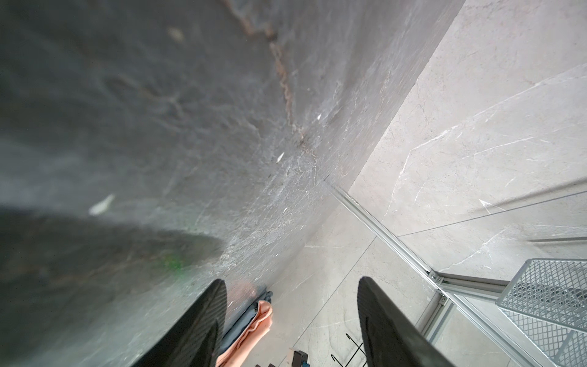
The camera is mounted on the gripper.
The range from the camera to the spot at (187, 333) is 6.7 cm.
Of the spot at (234, 220) and the spot at (360, 207), the lower depth value goes to the spot at (234, 220).
The range from the camera to the spot at (347, 91) is 9.6 cm.
